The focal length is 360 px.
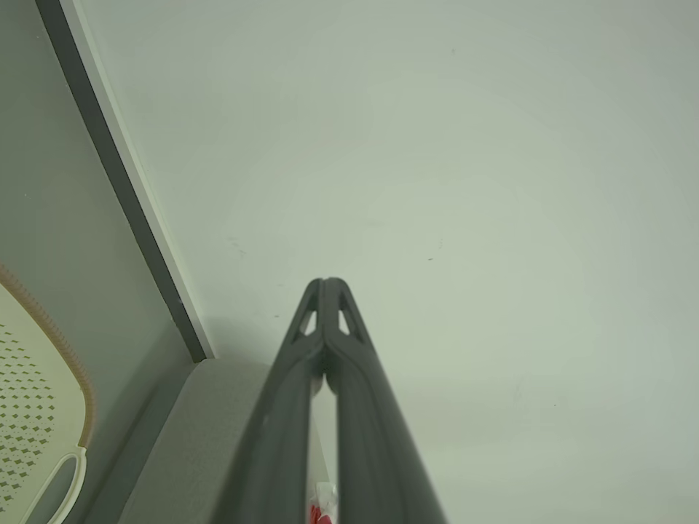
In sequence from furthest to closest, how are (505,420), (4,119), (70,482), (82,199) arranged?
(505,420) → (82,199) → (4,119) → (70,482)

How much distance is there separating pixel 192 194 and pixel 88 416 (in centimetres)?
40.3

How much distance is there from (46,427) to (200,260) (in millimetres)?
390

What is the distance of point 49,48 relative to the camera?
523 mm

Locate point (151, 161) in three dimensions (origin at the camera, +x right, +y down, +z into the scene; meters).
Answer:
(-0.356, -0.183, 0.615)

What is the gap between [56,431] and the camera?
1.312 ft

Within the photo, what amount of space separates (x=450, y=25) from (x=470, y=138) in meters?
0.17

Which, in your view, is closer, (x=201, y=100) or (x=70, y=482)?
(x=70, y=482)

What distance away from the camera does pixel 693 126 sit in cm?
57.1

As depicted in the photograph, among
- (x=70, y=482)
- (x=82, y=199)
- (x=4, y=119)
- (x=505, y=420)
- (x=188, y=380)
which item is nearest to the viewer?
(x=70, y=482)

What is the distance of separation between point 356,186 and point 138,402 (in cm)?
62.6

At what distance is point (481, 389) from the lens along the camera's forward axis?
87.4cm

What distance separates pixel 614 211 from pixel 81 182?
0.94 meters

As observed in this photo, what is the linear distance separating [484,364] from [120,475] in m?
0.79

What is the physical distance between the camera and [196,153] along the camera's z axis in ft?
2.00

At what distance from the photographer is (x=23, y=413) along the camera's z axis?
394mm

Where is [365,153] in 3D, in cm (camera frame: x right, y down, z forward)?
(2.7, -18.3, 61.0)

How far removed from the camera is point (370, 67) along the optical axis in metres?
0.55

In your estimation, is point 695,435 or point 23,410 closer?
point 23,410

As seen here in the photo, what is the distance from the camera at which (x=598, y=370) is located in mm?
837

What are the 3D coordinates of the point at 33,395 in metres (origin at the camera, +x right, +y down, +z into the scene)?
(-0.393, 0.166, 0.390)

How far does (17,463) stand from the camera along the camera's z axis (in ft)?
1.23

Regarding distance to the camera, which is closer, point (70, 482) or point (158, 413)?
point (70, 482)
